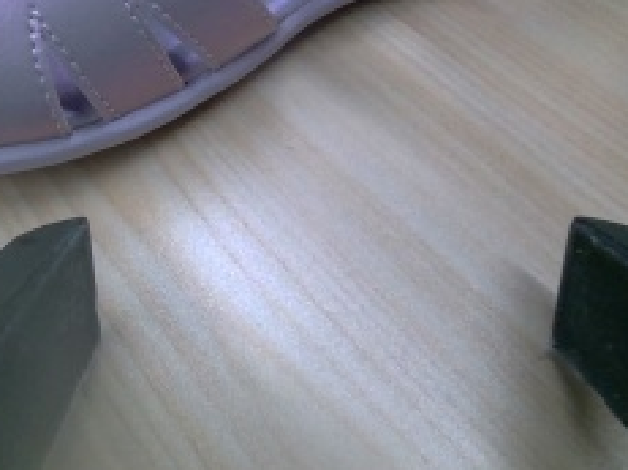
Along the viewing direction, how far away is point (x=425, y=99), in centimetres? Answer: 12.8 cm
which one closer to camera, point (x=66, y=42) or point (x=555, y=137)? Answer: Point (x=66, y=42)
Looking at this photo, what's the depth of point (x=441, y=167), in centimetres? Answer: 12.0 cm
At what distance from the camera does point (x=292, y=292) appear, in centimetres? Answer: 10.6 cm
